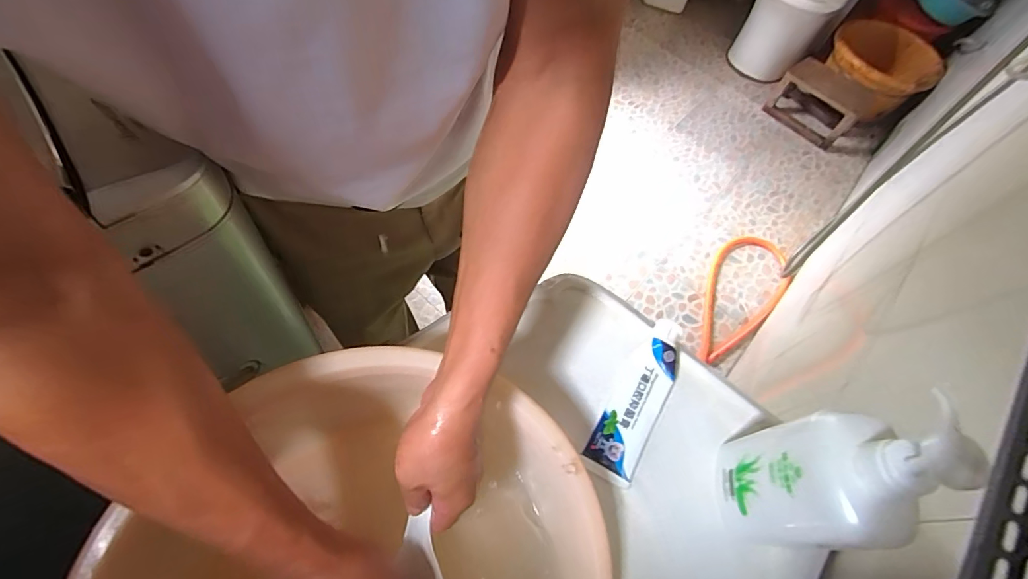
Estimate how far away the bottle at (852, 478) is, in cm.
35.7
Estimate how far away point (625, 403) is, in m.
0.463
